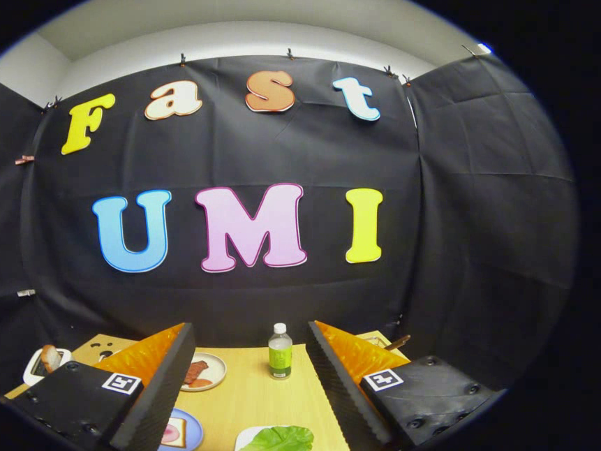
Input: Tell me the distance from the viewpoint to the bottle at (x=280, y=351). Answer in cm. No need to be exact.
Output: Approximately 48 centimeters
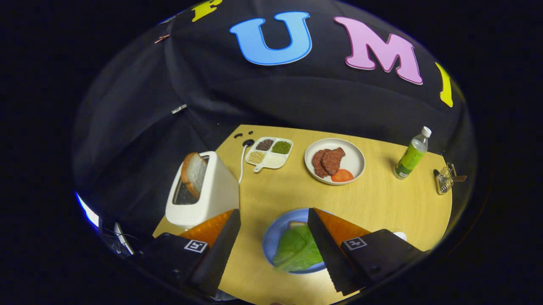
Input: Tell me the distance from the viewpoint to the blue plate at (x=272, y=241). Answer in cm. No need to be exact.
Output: Approximately 28 centimeters
